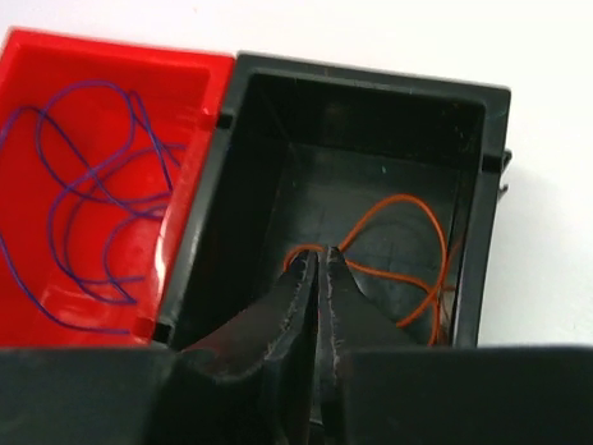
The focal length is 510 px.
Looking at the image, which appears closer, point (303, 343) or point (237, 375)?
point (237, 375)

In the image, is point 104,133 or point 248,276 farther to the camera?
point 104,133

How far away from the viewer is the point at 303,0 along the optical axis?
318mm

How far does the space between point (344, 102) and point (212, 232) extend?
81 millimetres

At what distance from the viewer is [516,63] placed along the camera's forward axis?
0.277 m

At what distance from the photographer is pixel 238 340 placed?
0.083 m

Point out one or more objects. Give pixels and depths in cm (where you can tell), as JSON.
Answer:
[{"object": "black bin", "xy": [361, 79], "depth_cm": 20.7}, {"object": "orange wire", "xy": [404, 197]}]

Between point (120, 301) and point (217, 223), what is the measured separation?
0.106m

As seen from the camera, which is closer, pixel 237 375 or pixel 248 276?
pixel 237 375

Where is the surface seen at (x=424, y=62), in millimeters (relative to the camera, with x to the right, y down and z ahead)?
(76, -95, 290)

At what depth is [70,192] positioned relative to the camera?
0.304 m

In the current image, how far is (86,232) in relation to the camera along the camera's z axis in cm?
30.5

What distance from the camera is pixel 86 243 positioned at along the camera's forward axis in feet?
0.996

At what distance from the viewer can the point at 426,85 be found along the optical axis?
0.202 m

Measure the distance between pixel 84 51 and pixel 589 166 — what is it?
0.861 ft

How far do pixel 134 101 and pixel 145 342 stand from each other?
13.8 centimetres

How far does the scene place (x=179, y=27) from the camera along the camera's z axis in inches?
13.12

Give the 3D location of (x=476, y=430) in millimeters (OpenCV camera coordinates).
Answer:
(11, 13, 30)
